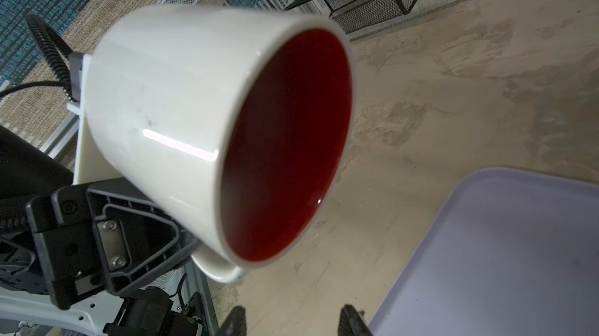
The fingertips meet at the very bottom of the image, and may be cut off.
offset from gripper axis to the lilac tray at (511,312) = right by 17.4 cm / down by 8.6 cm
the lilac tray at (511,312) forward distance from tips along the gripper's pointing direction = 6.5 cm
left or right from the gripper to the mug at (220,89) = left
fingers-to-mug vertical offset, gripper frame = up by 7.9 cm
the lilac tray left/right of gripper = right
